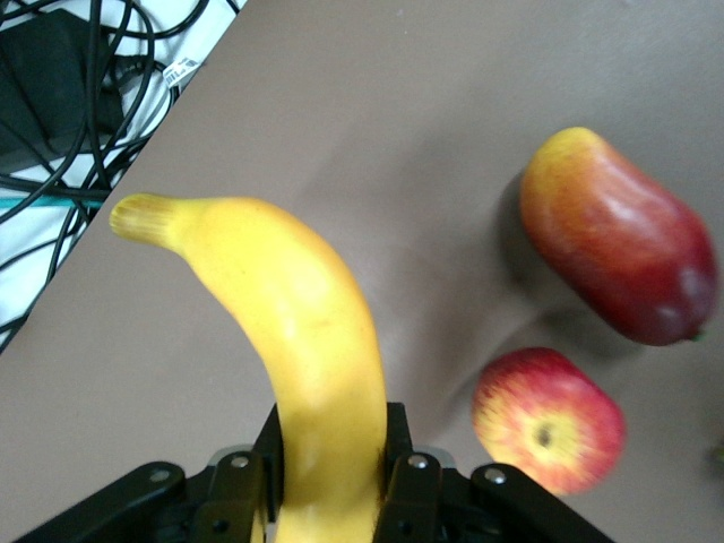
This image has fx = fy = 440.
Point x=421, y=135 appears at a camera distance of 27 cm.
Point x=118, y=44 appears at a camera distance of 31 cm.
Point x=534, y=179 appears at a camera distance of 22 cm.
